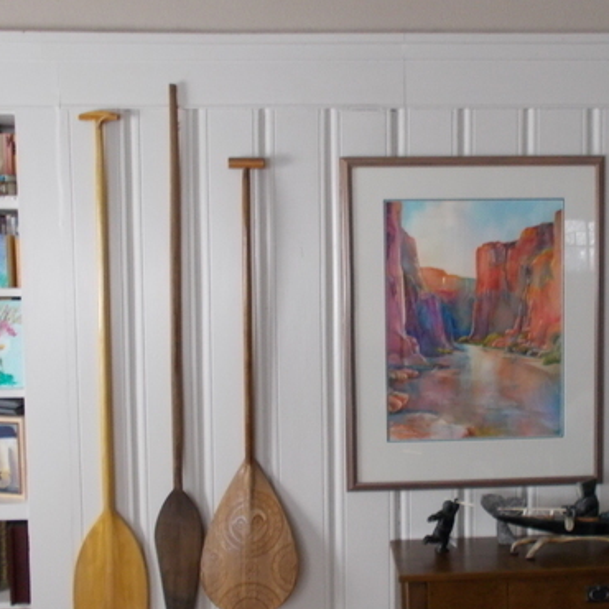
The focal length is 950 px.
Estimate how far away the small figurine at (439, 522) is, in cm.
258.6
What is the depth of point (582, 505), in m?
2.497
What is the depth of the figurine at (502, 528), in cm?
267.3
